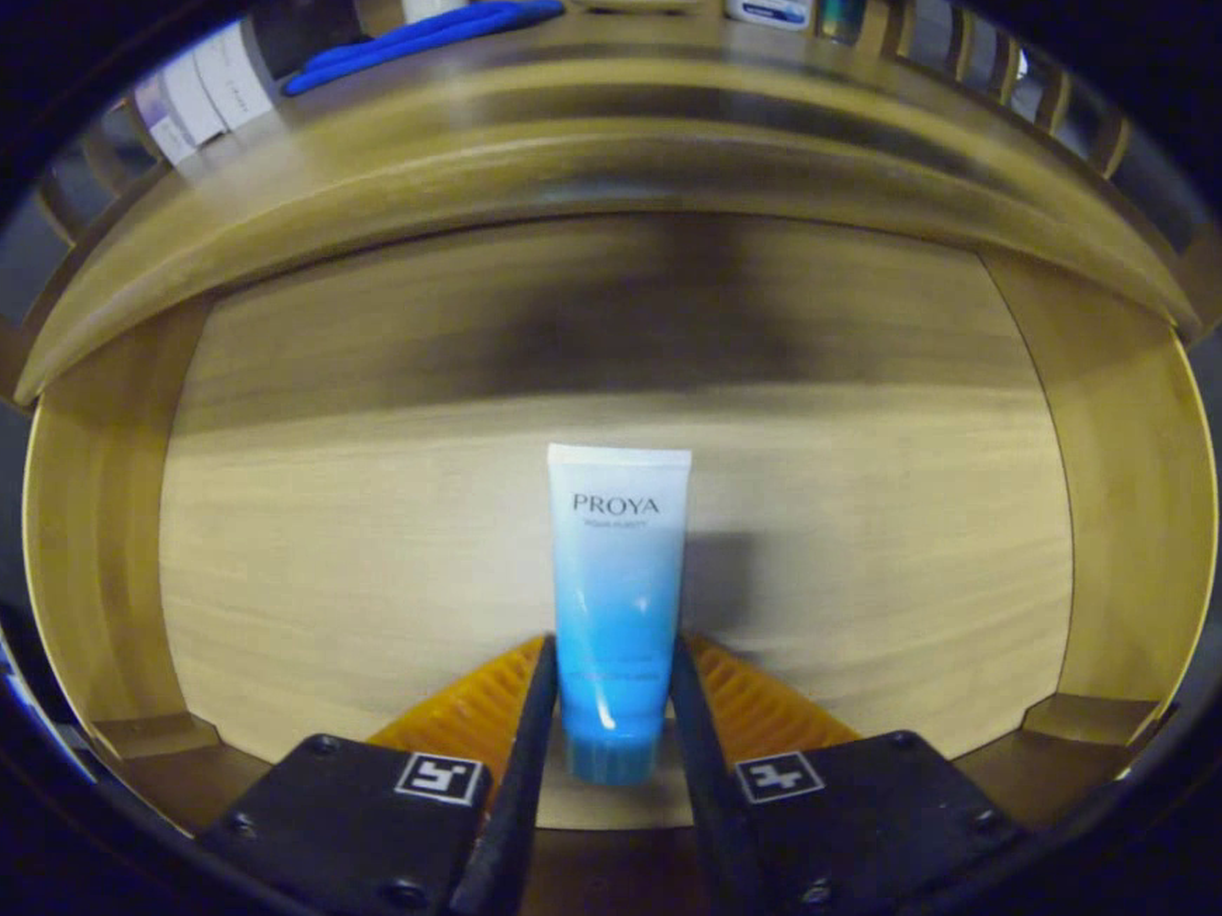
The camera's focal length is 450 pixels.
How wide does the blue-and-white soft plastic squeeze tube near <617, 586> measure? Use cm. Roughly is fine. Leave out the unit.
3

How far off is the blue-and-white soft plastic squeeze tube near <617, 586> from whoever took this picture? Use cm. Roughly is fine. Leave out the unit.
11

